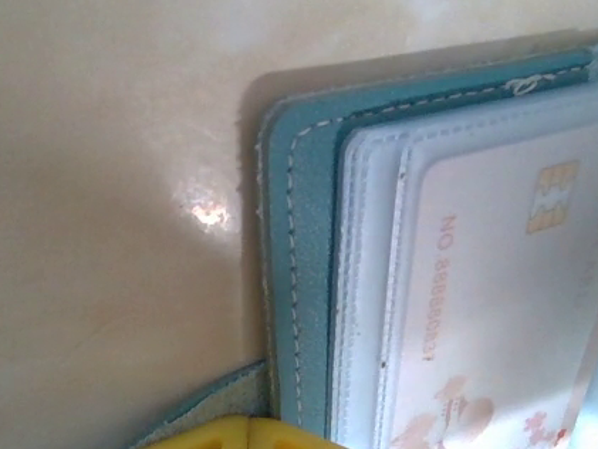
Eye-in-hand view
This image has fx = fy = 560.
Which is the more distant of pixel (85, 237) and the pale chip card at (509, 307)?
The pale chip card at (509, 307), it's more distant.
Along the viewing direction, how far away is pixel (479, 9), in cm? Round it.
8 centimetres from the camera.
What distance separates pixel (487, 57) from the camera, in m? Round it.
I'd estimate 0.09 metres.
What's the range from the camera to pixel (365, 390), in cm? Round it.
Roughly 9 centimetres from the viewpoint.
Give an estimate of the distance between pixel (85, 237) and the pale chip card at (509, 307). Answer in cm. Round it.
Estimated: 7 centimetres.
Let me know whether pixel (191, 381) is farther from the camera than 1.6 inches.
Yes.
